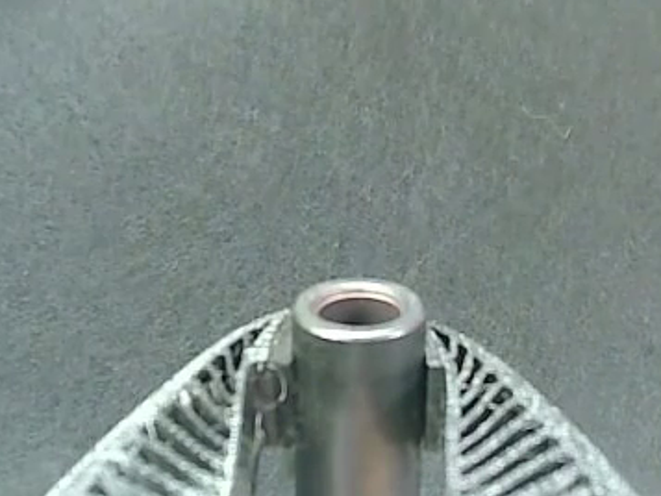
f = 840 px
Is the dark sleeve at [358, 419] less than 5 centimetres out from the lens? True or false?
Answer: False
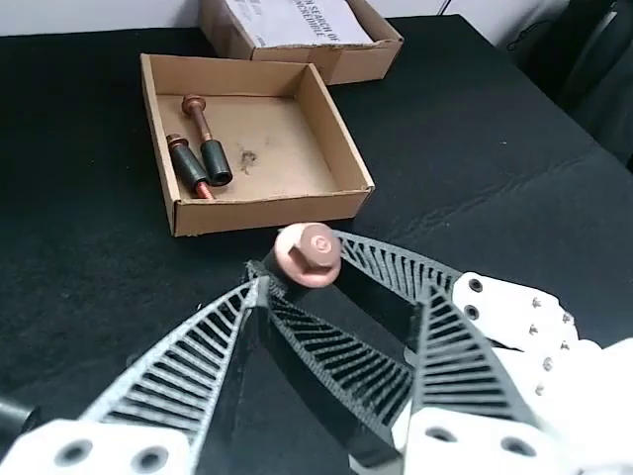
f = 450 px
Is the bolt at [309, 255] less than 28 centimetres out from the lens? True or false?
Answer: True
